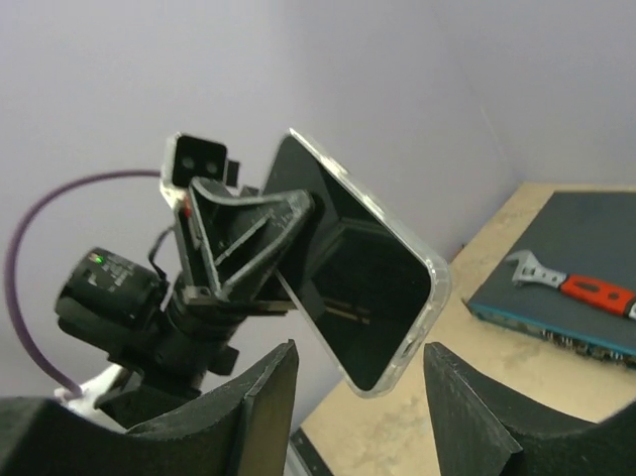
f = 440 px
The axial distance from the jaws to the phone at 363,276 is 4.5 cm.
